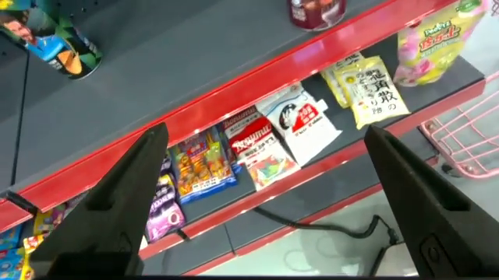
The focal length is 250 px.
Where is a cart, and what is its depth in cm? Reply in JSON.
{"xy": [461, 132], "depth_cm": 99.2}
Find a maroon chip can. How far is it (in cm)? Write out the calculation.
Location: (316, 15)
Edges: (290, 15), (343, 15)
Size in pixels = 343 - 290 = 53 px
Real size ≈ 5.7 cm
Distance from the camera = focal length × real size / size in pixels = 250 × 5.7 / 53 = 26.9 cm
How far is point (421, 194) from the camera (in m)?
0.086
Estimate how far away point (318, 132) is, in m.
0.653
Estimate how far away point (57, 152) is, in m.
0.322
